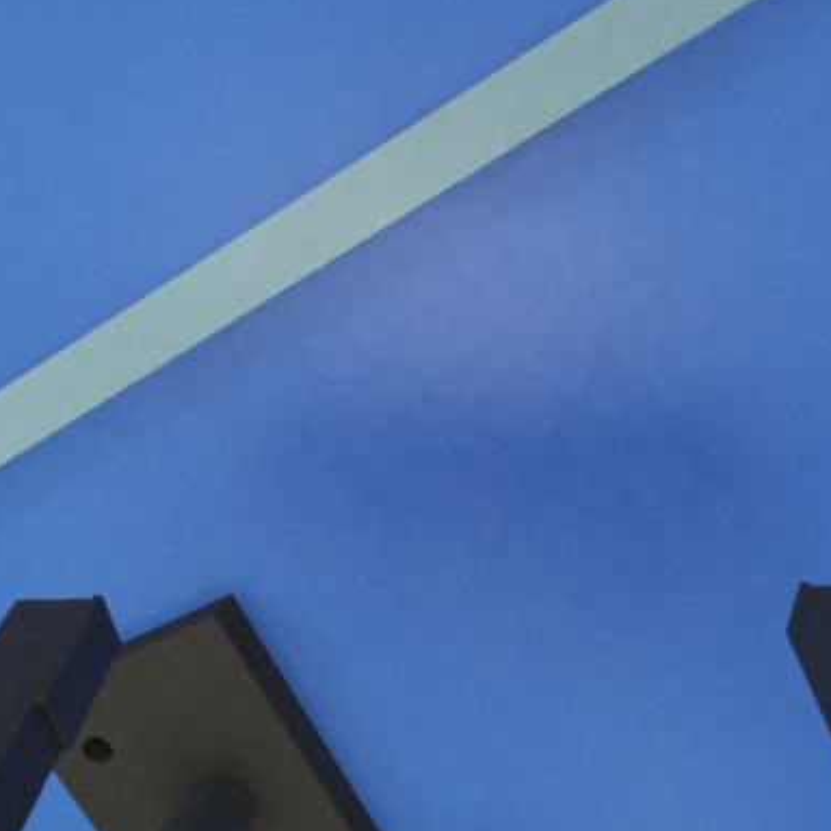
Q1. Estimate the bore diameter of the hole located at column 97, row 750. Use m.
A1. 0.008 meters

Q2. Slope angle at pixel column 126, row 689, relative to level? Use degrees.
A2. 0 degrees

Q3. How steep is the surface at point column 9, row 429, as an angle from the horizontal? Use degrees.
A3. 0 degrees

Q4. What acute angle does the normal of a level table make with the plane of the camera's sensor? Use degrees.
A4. 73 degrees

